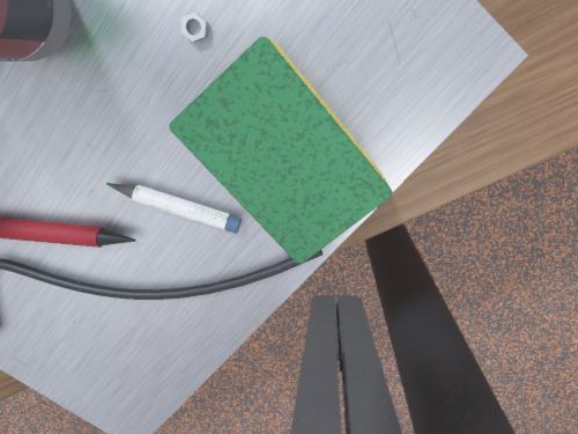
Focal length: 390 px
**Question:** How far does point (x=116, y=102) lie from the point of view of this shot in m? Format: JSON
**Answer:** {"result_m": 0.235}

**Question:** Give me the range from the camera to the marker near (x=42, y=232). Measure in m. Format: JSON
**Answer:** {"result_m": 0.256}

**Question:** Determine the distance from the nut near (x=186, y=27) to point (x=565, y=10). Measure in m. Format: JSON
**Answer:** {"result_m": 0.204}

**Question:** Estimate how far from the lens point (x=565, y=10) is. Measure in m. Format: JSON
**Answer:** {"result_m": 0.199}

